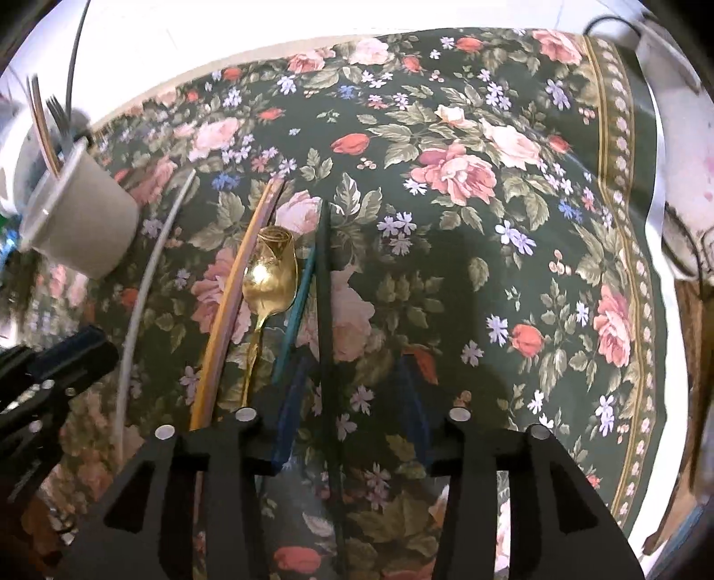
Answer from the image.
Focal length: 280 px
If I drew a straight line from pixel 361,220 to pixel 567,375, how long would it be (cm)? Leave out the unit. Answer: 15.6
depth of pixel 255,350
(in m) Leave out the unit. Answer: 0.143
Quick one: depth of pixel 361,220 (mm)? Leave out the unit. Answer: 155
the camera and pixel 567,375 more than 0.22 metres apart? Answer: no
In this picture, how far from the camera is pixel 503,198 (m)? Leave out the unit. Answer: 0.155
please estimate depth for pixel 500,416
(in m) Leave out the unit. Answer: 0.114
